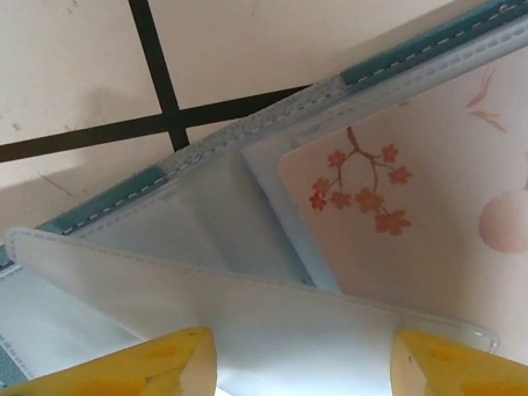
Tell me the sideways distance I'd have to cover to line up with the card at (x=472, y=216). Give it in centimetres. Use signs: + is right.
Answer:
+3.2
